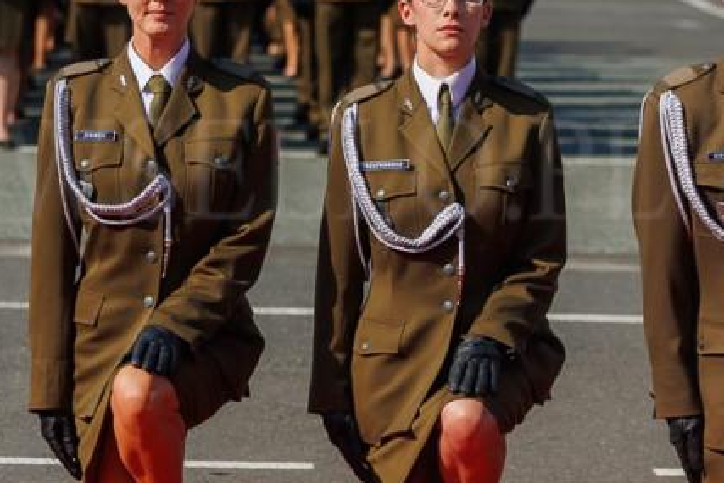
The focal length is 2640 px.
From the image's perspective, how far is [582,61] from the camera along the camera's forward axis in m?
21.2

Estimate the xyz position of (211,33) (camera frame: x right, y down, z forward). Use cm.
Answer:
(-92, -127, 1603)

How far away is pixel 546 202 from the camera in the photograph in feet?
22.5

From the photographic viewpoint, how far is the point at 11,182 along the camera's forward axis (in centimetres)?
1472

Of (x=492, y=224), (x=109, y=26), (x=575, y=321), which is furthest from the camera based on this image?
(x=109, y=26)

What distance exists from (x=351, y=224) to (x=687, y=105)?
922mm

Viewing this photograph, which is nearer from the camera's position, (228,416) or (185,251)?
(185,251)

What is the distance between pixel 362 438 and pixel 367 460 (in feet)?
0.20

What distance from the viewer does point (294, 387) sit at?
10.1 m

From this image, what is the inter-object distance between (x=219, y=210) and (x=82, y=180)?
374 mm

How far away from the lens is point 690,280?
22.7ft

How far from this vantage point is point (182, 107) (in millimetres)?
6999

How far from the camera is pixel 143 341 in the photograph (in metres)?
6.71

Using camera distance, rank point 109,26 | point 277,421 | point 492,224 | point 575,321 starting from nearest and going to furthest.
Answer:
point 492,224
point 277,421
point 575,321
point 109,26

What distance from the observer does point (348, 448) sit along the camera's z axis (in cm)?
698

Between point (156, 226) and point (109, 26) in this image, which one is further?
point (109, 26)

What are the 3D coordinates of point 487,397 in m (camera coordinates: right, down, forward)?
(0.32, 0.39, 6.72)

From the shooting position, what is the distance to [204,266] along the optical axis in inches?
273

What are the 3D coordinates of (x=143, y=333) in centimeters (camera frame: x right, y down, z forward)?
(-56, 23, 674)

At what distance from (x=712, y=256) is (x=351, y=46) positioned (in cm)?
996

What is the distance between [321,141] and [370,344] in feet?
31.4

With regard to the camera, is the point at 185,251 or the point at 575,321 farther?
the point at 575,321

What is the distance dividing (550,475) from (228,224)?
2314 millimetres
